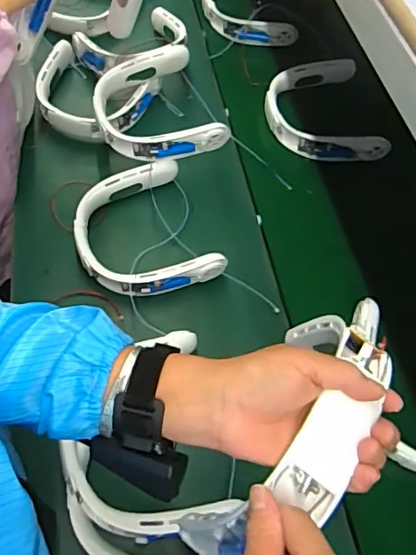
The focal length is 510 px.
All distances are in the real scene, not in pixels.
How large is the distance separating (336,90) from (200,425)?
0.845m

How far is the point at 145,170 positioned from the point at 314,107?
396 millimetres

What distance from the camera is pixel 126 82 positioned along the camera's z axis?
891 mm

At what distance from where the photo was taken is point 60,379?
37.1 centimetres

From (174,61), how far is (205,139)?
19.5 centimetres

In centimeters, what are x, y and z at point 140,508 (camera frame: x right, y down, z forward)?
(-8.1, 25.3, 61.0)

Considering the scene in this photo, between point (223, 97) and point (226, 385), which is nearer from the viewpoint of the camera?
point (226, 385)

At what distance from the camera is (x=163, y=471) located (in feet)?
1.283

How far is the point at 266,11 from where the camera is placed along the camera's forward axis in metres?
1.034

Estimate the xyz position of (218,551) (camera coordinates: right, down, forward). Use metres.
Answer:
(0.005, 0.223, 0.465)

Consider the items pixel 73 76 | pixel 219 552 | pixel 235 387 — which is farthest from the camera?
pixel 73 76

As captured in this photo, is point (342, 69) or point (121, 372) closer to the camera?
point (121, 372)

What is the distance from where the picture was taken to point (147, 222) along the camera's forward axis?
0.834 m

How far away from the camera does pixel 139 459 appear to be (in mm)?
399

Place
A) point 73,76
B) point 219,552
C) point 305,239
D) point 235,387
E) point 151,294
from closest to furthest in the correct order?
point 235,387, point 219,552, point 151,294, point 305,239, point 73,76

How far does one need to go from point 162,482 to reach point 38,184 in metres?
0.606

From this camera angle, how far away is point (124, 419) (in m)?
0.371

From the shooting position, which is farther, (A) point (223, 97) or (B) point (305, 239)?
(A) point (223, 97)

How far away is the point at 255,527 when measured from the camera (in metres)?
0.341

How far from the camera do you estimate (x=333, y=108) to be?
0.988 meters

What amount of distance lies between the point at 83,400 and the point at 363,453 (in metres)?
0.190

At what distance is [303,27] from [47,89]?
0.555 meters

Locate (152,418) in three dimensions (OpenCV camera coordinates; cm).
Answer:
(-4.1, 9.4, 36.9)
